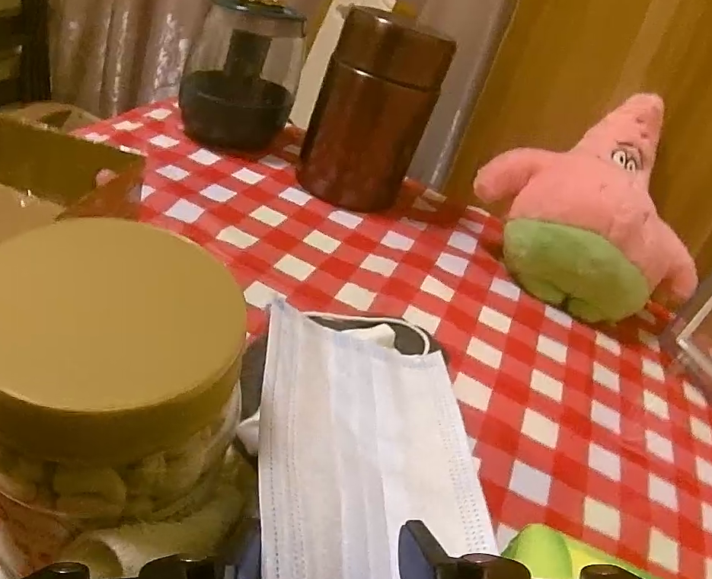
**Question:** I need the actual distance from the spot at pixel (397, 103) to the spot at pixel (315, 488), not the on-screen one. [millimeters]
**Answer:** 423 millimeters

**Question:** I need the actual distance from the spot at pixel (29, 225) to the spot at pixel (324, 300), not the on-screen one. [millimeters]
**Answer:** 240 millimeters

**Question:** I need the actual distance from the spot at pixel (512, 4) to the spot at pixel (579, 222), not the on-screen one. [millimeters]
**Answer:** 1076 millimeters

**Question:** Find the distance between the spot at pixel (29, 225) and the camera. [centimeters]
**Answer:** 39.1 centimeters

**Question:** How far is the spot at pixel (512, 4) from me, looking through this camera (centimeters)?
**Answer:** 129.3 centimeters

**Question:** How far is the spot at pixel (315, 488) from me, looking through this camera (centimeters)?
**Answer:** 18.0 centimeters

